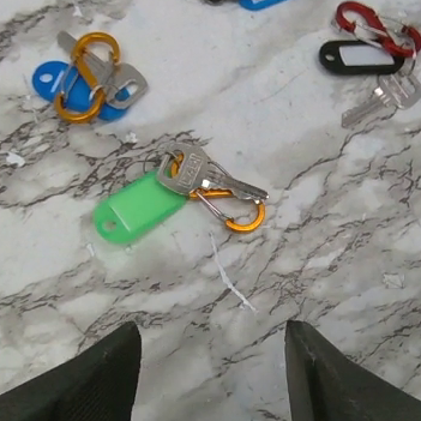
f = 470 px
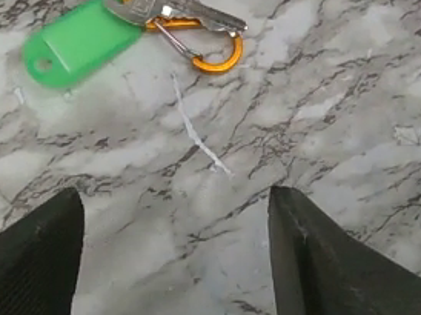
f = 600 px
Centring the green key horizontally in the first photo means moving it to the right.
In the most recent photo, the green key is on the left.
